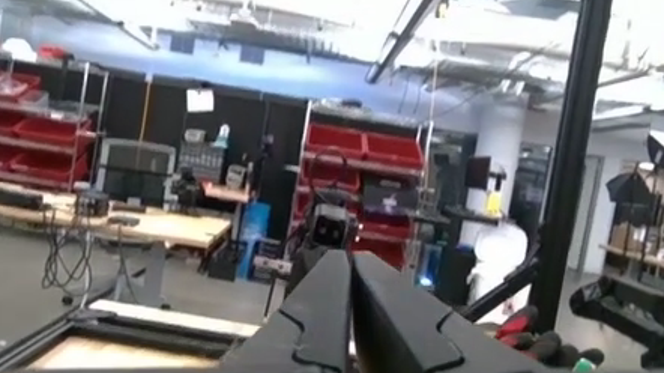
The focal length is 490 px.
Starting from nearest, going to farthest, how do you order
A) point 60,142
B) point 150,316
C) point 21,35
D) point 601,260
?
point 150,316
point 60,142
point 21,35
point 601,260

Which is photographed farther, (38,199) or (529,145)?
(529,145)

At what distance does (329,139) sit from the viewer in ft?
15.380

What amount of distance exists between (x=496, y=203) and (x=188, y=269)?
8.873 feet

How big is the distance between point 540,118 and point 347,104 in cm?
197.2

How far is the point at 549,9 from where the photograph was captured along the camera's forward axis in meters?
4.167

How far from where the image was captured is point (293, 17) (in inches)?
189.84

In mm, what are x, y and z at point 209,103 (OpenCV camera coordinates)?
(-1294, -875, 5064)

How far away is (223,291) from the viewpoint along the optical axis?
3910 millimetres

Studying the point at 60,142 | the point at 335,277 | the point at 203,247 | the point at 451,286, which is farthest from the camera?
the point at 60,142

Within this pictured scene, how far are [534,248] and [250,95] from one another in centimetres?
451.6

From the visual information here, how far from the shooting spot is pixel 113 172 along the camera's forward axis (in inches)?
122.62

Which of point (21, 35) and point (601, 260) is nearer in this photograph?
point (21, 35)

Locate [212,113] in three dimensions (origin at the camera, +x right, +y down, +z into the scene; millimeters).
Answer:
(-1259, -762, 5051)

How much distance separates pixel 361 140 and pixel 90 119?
9.102 feet

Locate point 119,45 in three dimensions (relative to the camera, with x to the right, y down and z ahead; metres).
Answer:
(-2.272, -1.498, 5.073)

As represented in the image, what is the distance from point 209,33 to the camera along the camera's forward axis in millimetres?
5054

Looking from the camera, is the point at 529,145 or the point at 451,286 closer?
the point at 451,286

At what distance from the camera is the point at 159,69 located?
5.093m

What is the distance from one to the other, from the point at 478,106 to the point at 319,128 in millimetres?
1781

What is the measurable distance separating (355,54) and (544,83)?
6.420ft

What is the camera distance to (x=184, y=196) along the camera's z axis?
2.932 metres

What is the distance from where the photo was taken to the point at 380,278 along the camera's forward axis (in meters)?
0.089
